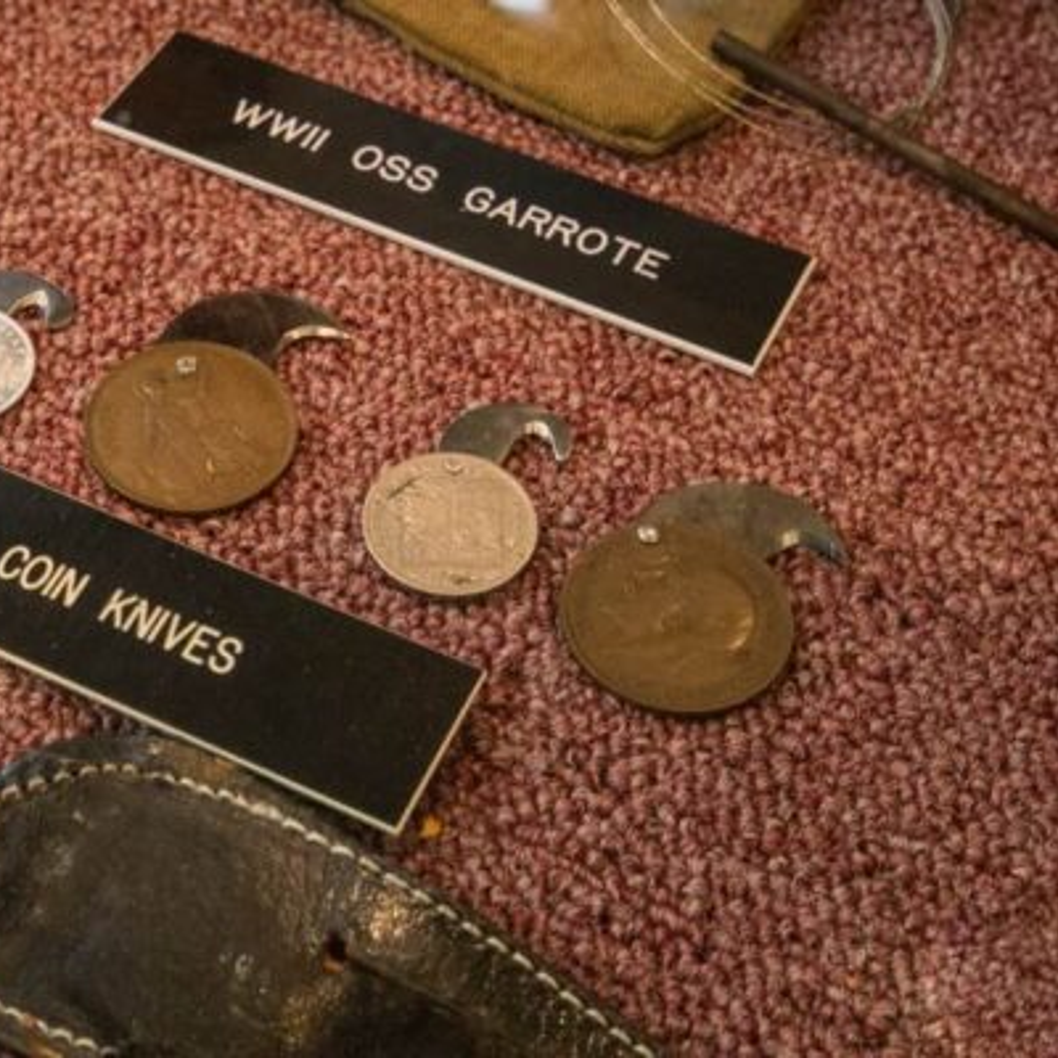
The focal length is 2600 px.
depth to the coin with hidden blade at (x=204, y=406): 14.2 inches
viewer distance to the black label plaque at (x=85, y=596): 13.5 inches
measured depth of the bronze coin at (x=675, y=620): 13.5 inches
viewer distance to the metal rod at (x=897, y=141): 15.4 inches
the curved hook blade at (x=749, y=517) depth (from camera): 13.9 inches
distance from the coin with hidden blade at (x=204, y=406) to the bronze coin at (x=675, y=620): 2.8 inches
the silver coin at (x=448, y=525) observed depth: 13.9 inches
